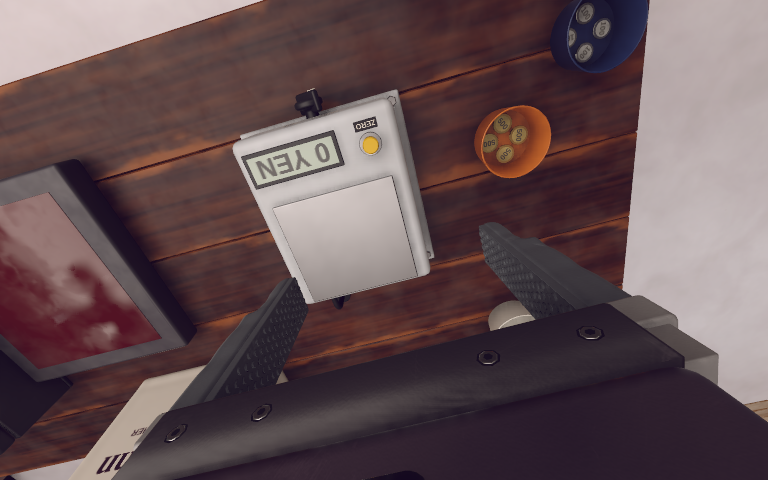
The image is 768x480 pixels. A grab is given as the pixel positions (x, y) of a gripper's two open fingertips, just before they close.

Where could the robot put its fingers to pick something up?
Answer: [[461, 125], [499, 129]]

